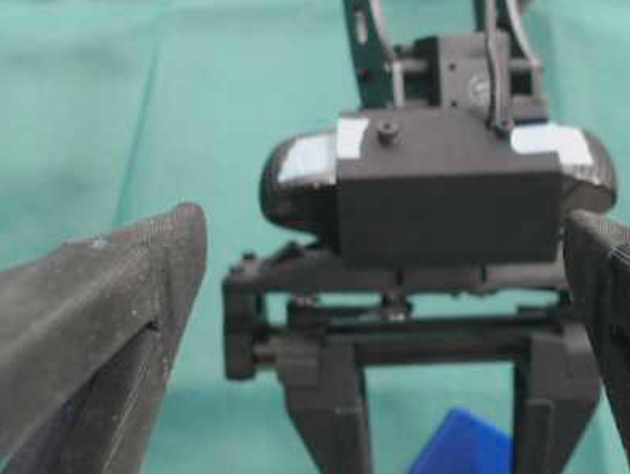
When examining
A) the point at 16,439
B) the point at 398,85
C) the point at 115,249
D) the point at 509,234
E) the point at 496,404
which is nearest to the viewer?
the point at 16,439

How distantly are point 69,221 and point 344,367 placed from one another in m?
0.28

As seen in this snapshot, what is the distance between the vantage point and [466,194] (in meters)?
0.24

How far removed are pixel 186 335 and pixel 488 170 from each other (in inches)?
10.97

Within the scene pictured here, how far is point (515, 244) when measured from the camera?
0.802ft

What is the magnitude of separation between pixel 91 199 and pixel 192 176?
0.05 meters

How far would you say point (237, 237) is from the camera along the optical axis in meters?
0.52

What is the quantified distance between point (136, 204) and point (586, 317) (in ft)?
1.32

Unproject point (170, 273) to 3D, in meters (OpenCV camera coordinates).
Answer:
(-0.020, 0.005, 0.145)

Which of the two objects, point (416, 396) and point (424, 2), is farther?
point (424, 2)

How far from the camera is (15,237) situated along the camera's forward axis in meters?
0.52

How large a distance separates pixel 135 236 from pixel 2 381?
5.1 cm

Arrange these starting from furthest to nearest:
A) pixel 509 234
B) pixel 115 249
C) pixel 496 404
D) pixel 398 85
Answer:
pixel 496 404
pixel 398 85
pixel 509 234
pixel 115 249

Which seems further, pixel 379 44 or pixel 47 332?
pixel 379 44

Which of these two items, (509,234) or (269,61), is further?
(269,61)

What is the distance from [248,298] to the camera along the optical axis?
0.29 metres

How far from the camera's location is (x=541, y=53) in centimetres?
58.5

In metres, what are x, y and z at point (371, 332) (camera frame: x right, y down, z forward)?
(0.017, 0.028, 0.299)

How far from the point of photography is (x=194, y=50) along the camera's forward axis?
597 millimetres

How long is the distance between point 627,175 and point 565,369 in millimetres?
271

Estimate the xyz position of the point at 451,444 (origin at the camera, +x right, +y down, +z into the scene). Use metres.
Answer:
(0.050, 0.076, 0.376)

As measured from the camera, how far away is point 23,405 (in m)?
0.10

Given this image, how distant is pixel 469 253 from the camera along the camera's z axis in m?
0.25
